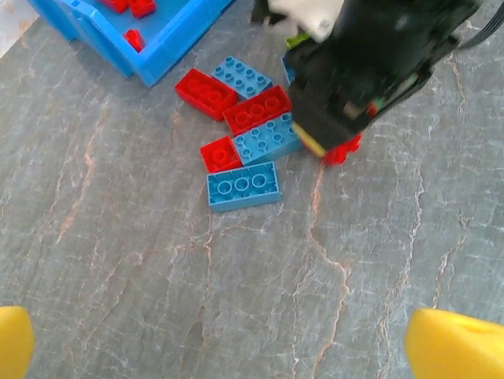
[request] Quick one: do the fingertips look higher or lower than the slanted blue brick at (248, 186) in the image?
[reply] lower
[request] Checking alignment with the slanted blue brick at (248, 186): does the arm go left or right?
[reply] right
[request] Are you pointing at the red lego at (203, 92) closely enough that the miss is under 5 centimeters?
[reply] yes
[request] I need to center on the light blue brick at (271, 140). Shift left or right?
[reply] right
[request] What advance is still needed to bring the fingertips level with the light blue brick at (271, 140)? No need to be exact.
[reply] roughly 27 centimeters
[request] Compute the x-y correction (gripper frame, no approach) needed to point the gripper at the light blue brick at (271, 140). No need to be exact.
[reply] right: 5 centimeters, then down: 4 centimeters
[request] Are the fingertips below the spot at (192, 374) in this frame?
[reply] no
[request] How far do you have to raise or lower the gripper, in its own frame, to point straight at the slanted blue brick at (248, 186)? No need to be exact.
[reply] down: 8 centimeters
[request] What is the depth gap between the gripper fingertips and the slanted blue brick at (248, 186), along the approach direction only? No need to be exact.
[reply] roughly 24 centimeters
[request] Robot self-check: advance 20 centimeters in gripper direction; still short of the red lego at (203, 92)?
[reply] yes
